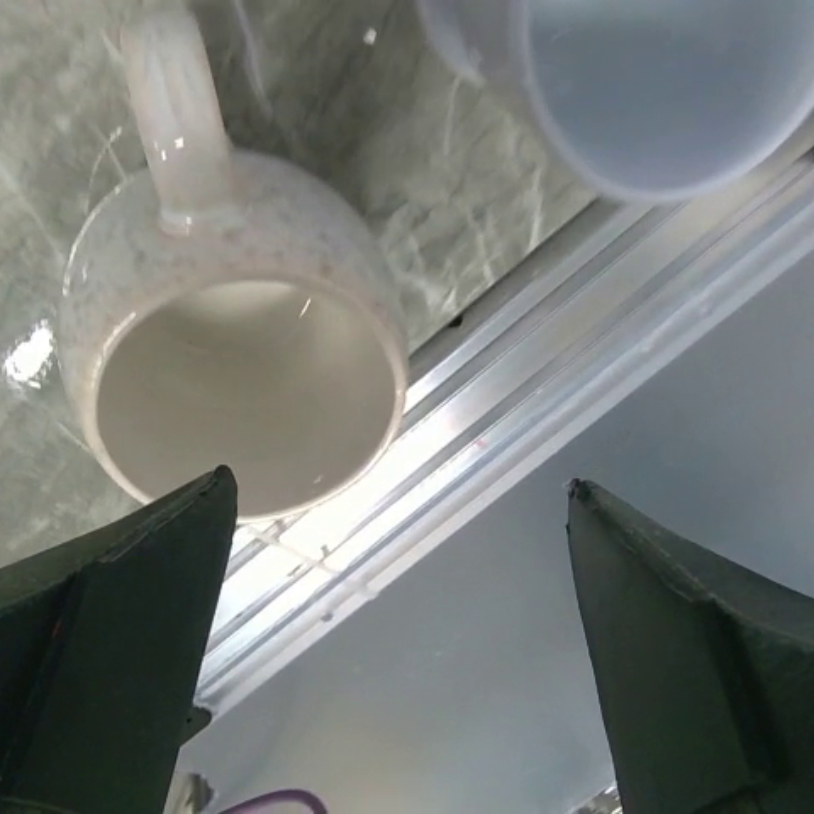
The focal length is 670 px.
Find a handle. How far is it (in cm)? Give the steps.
Location: (170, 83)
Edge pixels: (139, 130), (220, 109)
Size in pixels = sqrt((220 - 139)**2 + (130 - 109)**2) = 84 px
Real size ~ 1.6 cm
Depth = focal length * real size / size in pixels = 670 * 1.6 / 84 = 12.8 cm
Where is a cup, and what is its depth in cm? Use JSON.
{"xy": [660, 97], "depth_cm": 15.3}
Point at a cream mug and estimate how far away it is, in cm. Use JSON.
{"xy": [231, 334], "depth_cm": 24.2}
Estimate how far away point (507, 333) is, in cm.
28.3
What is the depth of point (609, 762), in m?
0.58
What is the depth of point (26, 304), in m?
0.22
